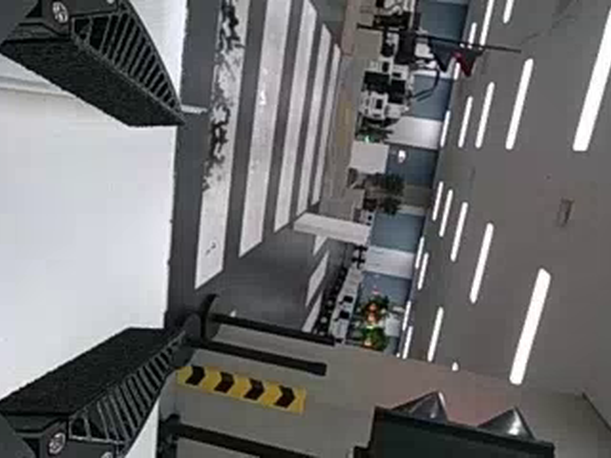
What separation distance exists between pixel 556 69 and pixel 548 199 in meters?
1.65

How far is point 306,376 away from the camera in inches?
106.39

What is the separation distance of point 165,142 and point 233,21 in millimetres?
2127

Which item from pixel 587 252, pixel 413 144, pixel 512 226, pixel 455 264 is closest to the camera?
pixel 587 252

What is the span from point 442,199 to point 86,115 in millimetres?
11968

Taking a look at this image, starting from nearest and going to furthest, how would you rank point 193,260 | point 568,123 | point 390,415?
point 390,415
point 193,260
point 568,123

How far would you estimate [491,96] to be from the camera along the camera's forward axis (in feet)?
25.15

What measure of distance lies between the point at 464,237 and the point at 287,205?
4.66 metres

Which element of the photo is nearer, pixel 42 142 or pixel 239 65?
pixel 42 142

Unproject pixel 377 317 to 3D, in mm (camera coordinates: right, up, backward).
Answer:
(1919, -2372, -10968)

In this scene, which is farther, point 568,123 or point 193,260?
point 568,123

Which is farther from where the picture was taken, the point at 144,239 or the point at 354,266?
the point at 354,266

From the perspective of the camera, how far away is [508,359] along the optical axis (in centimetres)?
437.2

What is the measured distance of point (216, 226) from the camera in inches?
108.67

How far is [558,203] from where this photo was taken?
3.85m

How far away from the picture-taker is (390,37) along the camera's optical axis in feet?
27.27

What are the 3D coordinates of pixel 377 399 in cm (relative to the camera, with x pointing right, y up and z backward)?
(44.7, -106.4, -255.1)

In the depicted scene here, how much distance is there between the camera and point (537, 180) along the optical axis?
450.3cm

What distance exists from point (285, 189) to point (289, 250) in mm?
988

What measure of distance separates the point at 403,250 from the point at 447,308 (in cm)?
620.0

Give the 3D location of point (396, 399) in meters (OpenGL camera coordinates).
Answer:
(0.571, -1.075, -2.569)

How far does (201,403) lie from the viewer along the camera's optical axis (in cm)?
248.3

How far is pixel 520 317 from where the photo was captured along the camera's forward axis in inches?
167.95
